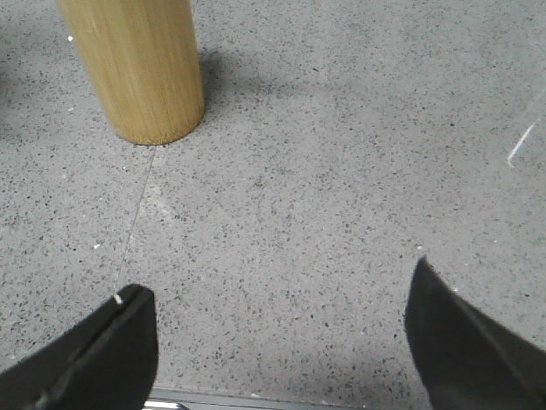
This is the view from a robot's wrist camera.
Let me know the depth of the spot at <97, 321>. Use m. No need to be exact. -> 0.09 meters
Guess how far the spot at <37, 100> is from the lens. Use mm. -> 366 millimeters
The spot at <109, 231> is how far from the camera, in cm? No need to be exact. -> 30 centimeters
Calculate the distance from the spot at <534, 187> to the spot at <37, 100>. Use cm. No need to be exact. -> 40 centimeters
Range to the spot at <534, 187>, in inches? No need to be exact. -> 13 inches
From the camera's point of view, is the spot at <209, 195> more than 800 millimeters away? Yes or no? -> no
